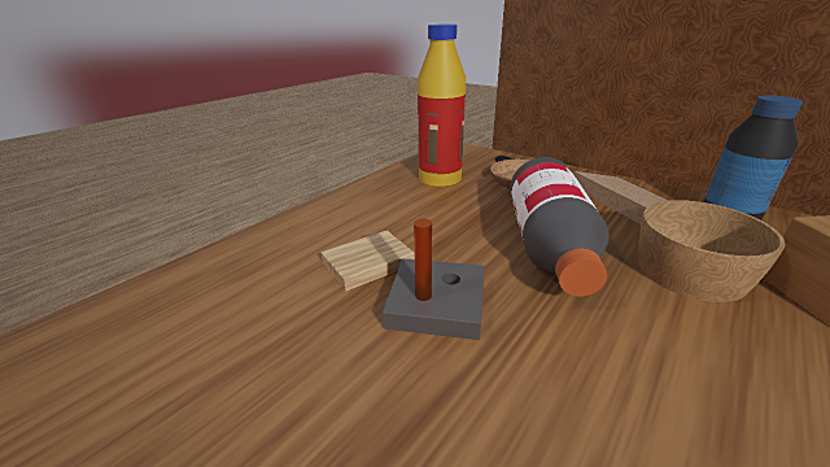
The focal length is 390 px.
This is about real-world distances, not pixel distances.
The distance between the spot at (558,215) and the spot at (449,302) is 4 inches.
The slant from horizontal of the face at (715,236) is 80°.
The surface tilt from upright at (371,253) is 90°.
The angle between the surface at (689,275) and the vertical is 9°.
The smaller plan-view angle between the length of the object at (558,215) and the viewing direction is 6°.
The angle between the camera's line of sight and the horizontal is 30°.
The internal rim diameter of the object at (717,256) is 3 inches.
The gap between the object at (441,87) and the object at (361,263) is 5 inches.
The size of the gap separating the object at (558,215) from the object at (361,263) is 3 inches.
